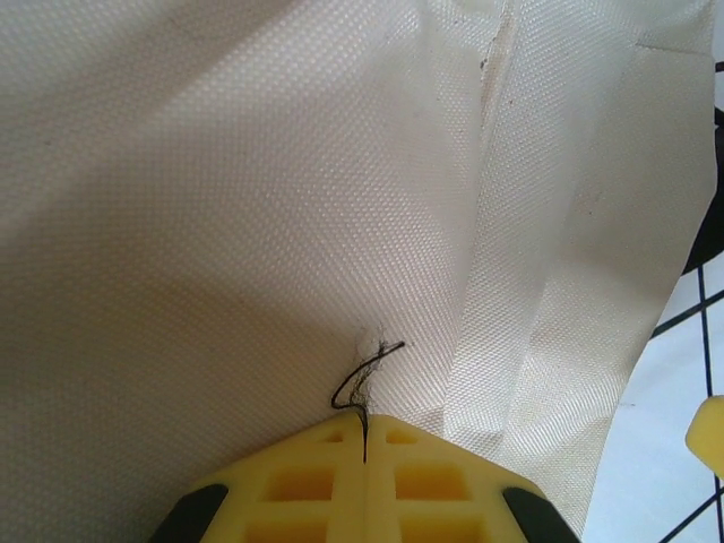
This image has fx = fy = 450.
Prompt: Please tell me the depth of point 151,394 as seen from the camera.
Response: About 7.1 cm

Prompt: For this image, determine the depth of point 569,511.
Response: About 15.2 cm

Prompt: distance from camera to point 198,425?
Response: About 7.5 cm

